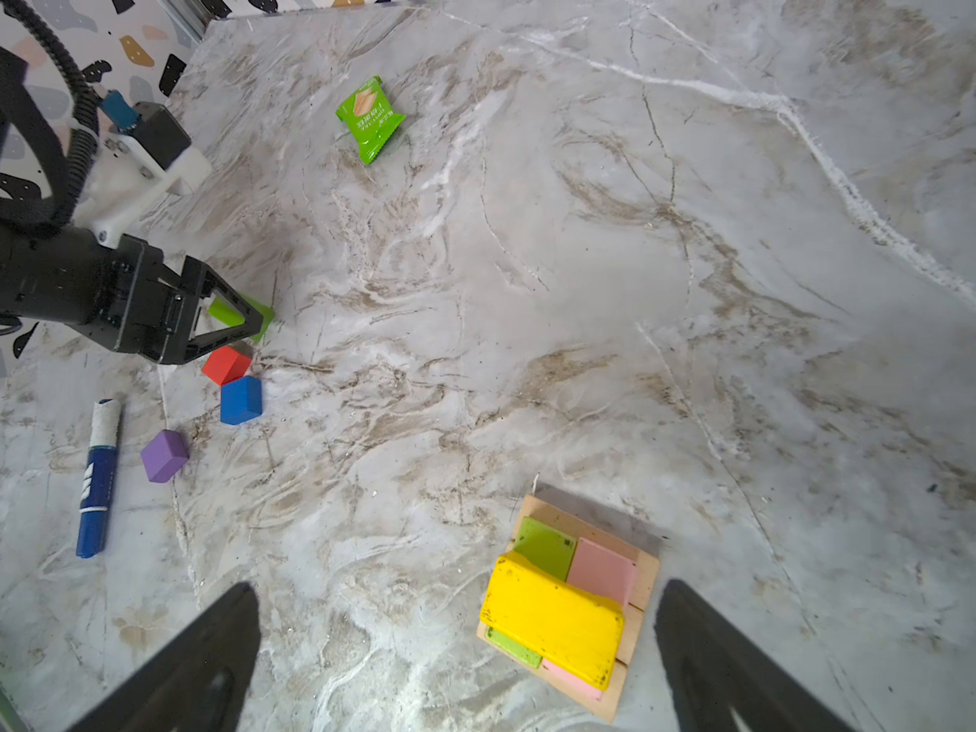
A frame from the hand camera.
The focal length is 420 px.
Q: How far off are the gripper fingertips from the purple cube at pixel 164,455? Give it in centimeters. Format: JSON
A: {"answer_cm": 35.0}
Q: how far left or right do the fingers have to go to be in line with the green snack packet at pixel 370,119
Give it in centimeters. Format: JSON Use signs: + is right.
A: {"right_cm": -7.7}
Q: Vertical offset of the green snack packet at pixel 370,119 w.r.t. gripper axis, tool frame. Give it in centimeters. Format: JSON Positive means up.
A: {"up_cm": 10.6}
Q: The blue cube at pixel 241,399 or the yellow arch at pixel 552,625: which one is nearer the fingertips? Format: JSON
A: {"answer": "yellow arch"}
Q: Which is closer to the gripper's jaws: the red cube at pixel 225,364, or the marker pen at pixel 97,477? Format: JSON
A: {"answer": "red cube"}
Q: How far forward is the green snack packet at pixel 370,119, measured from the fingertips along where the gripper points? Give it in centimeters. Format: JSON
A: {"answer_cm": 37.9}
